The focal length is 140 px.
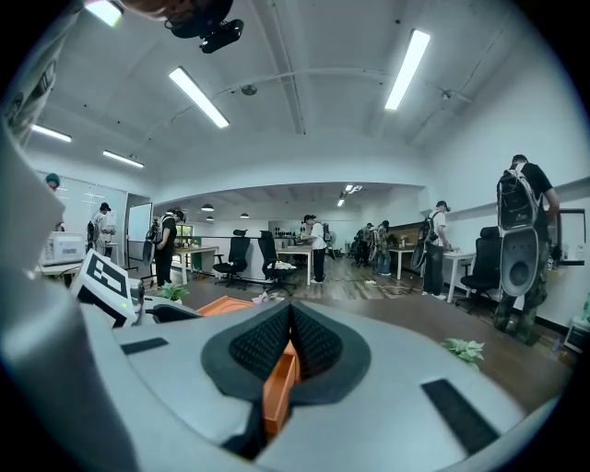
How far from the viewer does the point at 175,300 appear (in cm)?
36.2

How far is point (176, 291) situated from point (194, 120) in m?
3.752

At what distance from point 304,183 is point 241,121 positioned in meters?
2.028

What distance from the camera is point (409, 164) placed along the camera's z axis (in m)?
2.325

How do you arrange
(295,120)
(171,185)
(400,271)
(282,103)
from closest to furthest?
1. (282,103)
2. (295,120)
3. (400,271)
4. (171,185)

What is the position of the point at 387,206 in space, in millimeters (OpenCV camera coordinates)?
(3258, -914, 4280)

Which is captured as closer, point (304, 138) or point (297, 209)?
point (304, 138)

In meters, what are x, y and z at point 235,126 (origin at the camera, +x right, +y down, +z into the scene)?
(-1.358, -2.475, 2.633)

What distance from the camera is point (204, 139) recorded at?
9.640ft

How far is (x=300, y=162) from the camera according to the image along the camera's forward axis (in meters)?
2.779

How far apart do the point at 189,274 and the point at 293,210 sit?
398.2 cm

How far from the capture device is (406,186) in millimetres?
2469

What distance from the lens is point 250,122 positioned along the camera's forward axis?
8.287 ft

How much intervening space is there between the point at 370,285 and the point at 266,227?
4013 millimetres

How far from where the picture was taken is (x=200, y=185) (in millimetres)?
3239

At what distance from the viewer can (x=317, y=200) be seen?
5188mm

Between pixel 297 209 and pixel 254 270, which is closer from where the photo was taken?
pixel 254 270
